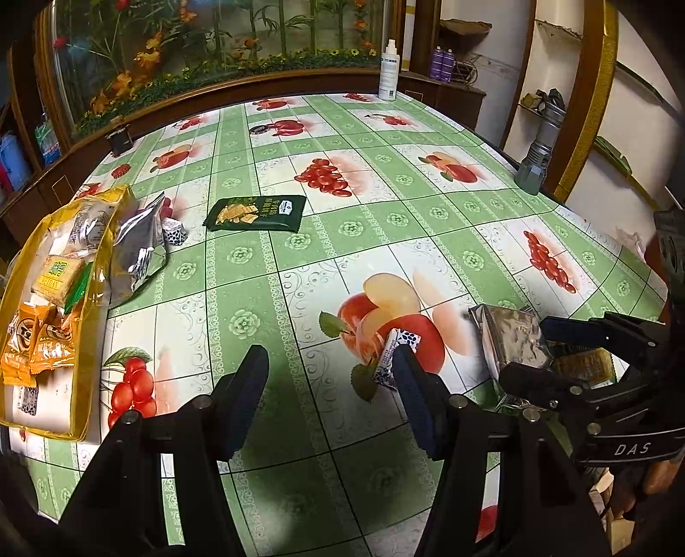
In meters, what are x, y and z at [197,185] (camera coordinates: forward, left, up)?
(0.290, 0.169, 0.121)

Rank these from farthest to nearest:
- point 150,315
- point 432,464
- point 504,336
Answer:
point 150,315
point 504,336
point 432,464

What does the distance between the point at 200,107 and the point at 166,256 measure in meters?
1.15

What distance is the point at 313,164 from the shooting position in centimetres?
31.1

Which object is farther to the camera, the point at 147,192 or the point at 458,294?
the point at 147,192

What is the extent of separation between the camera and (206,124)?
1.486 feet

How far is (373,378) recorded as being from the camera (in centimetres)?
15.1

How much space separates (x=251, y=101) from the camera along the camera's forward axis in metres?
0.52

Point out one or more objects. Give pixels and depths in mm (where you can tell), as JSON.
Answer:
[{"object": "small dark box", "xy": [120, 137]}, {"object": "dark green cracker packet", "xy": [257, 212], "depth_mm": 238}, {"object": "silver bag", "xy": [137, 244], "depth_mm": 186}, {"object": "yellow tray", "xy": [96, 276]}]

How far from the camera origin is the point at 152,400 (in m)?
0.14

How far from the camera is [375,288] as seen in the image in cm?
19.8

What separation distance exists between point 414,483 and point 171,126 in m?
0.74

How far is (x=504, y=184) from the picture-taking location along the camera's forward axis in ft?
1.03

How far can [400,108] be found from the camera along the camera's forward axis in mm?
512

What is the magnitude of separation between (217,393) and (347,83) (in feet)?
4.76

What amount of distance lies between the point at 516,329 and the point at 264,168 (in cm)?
31.8

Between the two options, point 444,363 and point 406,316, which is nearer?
point 444,363

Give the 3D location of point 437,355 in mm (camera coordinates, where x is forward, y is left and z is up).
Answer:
(164, -73, -50)
